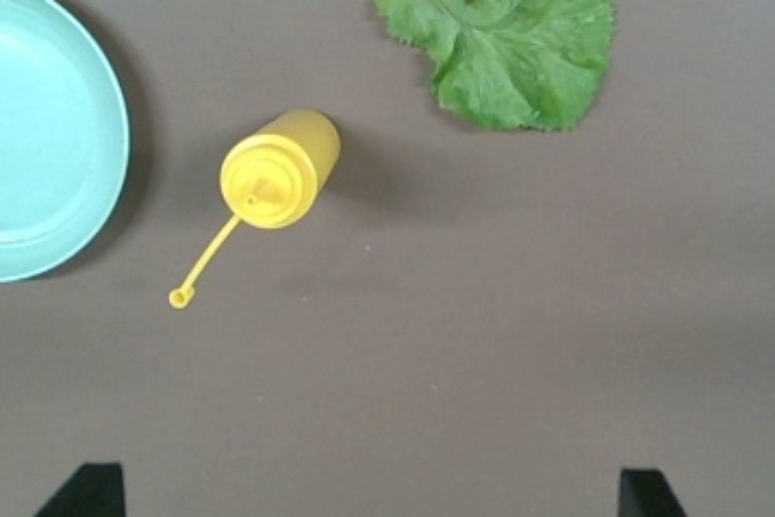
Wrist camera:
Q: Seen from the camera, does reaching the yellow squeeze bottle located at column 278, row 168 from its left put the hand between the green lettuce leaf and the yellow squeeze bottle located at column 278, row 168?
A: No.
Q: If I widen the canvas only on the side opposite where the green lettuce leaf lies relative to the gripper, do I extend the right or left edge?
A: Left.
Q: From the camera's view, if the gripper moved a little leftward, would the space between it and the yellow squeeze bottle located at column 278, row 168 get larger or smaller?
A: Smaller.
